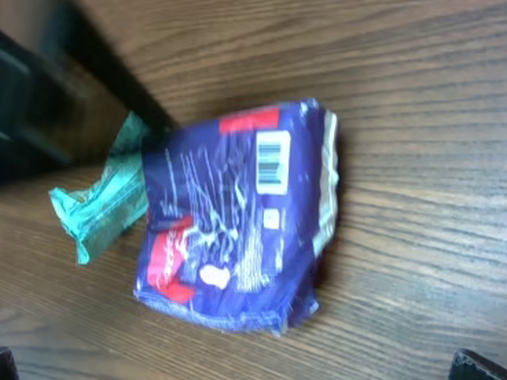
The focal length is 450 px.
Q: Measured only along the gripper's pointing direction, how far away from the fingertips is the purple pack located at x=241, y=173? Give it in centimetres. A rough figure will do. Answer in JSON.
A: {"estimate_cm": 17}
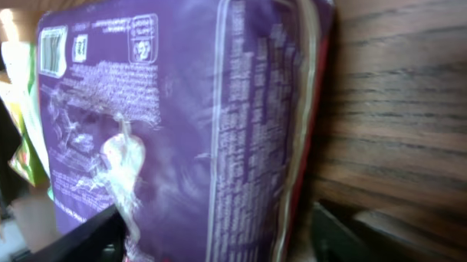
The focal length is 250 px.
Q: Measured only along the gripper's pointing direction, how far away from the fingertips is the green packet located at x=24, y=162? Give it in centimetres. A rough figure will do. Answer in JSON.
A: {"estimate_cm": 17}
